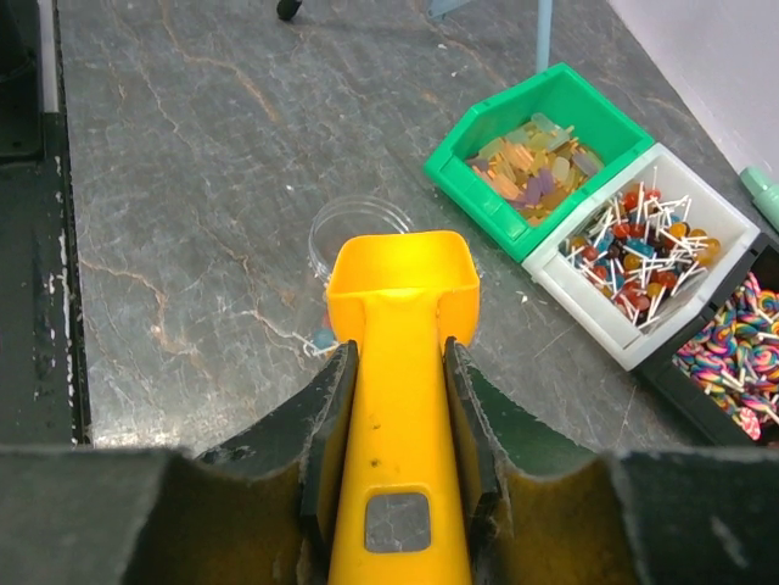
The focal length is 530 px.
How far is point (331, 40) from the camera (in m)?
0.558
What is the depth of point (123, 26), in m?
0.489
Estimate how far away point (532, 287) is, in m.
0.461
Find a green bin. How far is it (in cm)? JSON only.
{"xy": [556, 94], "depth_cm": 51.7}
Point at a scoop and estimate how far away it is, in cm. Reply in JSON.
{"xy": [402, 291], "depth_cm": 17.3}
